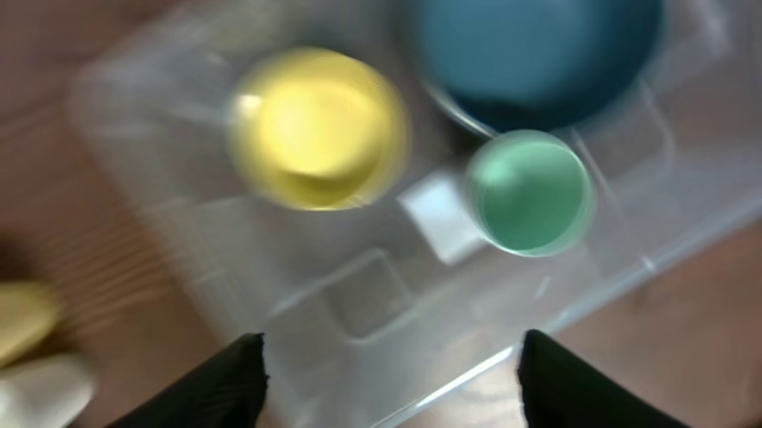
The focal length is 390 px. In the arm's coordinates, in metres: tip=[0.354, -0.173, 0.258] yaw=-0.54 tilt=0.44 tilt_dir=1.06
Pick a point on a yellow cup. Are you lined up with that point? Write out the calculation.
Yellow cup: pixel (318, 144)
Spot straight below the gripper: (387, 246)
Error right in the image ≈ -0.057 m
Error up in the image ≈ 0.089 m
Image right, in the arm's axes = (cos(yaw), sin(yaw)) = (cos(-0.54), sin(-0.54)) = (0.858, -0.514)
Image up, in the arm's axes = (-sin(yaw), cos(yaw)) = (0.514, 0.858)
Move = error right × image right + error up × image up = -0.057 × (0.858, -0.514) + 0.089 × (0.514, 0.858) = (-0.003, 0.106) m
Target = tip + move = (0.354, -0.173) + (-0.003, 0.106) = (0.351, -0.067) m
Distance to move = √((-0.003)² + 0.106²) = 0.106 m
Lined up (within 0.02 m)? 0.106 ≥ 0.02, so no
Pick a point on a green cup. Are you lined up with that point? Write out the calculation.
Green cup: pixel (530, 195)
Spot straight below the gripper: (387, 246)
Error right in the image ≈ 0.112 m
Error up in the image ≈ 0.047 m
Image right, in the arm's axes = (cos(yaw), sin(yaw)) = (cos(-0.54), sin(-0.54)) = (0.858, -0.514)
Image up, in the arm's axes = (-sin(yaw), cos(yaw)) = (0.514, 0.858)
Move = error right × image right + error up × image up = 0.112 × (0.858, -0.514) + 0.047 × (0.514, 0.858) = (0.120, -0.017) m
Target = tip + move = (0.354, -0.173) + (0.120, -0.017) = (0.474, -0.190) m
Distance to move = √(0.120² + (-0.017)²) = 0.121 m
Lined up (within 0.02 m)? 0.121 ≥ 0.02, so no
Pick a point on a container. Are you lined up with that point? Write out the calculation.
Container: pixel (387, 321)
Spot straight below the gripper: (387, 246)
Error right in the image ≈ 0.002 m
Error up in the image ≈ -0.073 m
Image right, in the arm's axes = (cos(yaw), sin(yaw)) = (cos(-0.54), sin(-0.54)) = (0.858, -0.514)
Image up, in the arm's axes = (-sin(yaw), cos(yaw)) = (0.514, 0.858)
Move = error right × image right + error up × image up = 0.002 × (0.858, -0.514) + (-0.073) × (0.514, 0.858) = (-0.036, -0.064) m
Target = tip + move = (0.354, -0.173) + (-0.036, -0.064) = (0.318, -0.237) m
Distance to move = √((-0.036)² + (-0.064)²) = 0.073 m
Lined up (within 0.02 m)? 0.073 ≥ 0.02, so no
